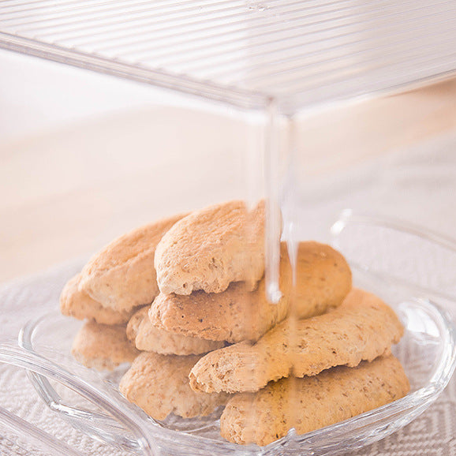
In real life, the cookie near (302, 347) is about 0.084 metres long.
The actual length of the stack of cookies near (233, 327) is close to 0.136 metres.
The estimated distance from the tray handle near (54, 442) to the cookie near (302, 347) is 0.117 metres.
